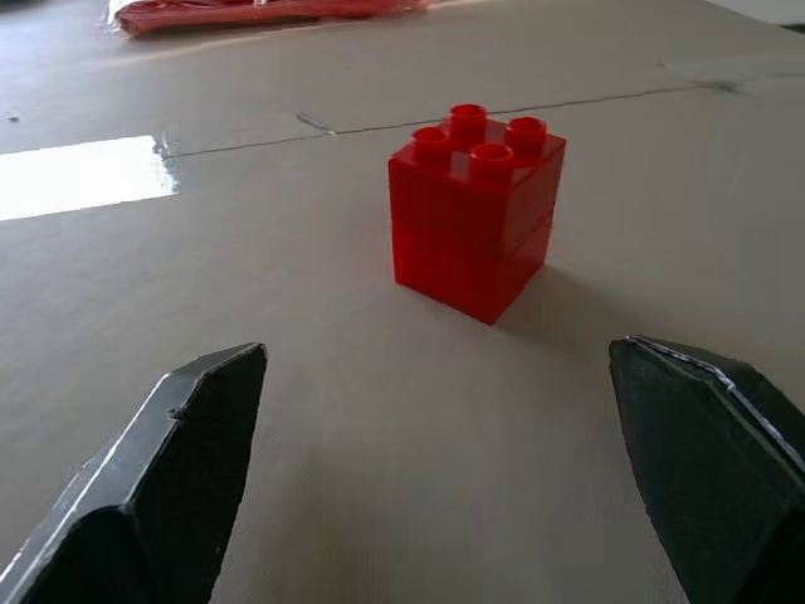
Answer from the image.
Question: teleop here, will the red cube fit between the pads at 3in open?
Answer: yes

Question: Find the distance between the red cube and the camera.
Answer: 4.7in

